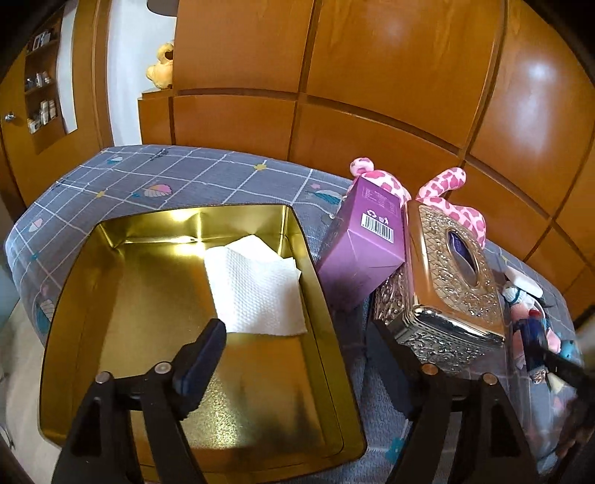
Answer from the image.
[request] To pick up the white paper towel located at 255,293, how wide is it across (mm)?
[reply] 94
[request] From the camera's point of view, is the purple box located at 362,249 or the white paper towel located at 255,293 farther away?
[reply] white paper towel
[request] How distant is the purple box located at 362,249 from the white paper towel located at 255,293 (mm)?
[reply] 115
